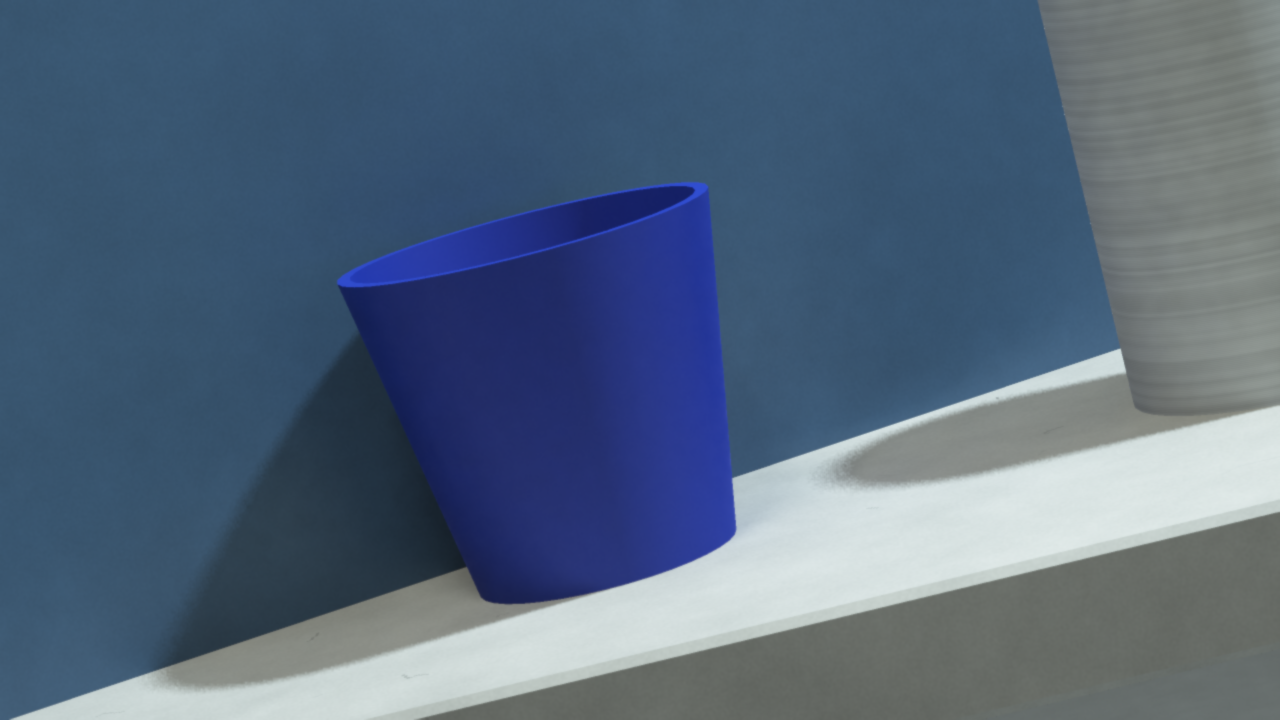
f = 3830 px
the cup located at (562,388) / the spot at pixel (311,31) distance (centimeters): 12
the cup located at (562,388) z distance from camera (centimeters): 83
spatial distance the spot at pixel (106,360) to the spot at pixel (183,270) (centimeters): 3
